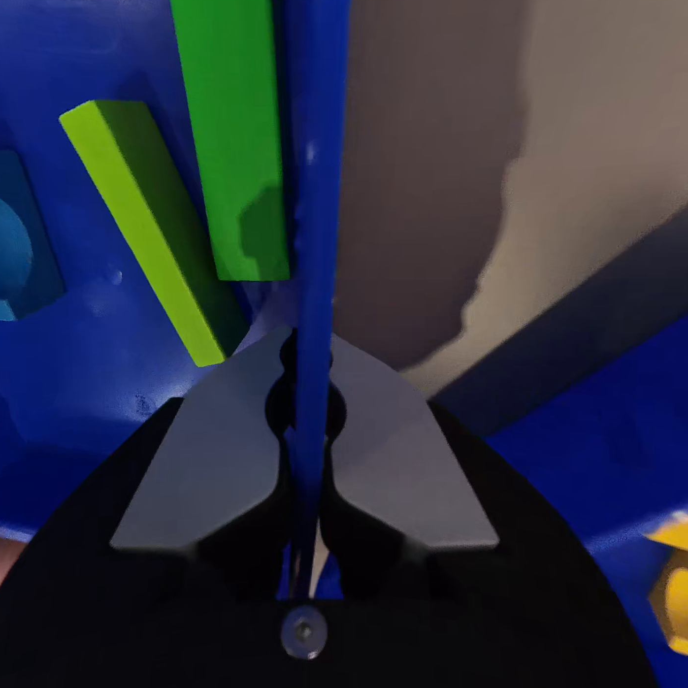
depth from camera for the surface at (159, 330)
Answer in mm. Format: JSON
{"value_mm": 181}
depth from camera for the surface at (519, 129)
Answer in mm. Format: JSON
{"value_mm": 174}
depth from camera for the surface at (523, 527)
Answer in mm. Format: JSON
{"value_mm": 69}
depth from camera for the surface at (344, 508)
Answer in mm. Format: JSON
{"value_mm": 70}
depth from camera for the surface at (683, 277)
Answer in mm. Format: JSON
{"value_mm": 184}
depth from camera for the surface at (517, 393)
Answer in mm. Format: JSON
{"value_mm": 223}
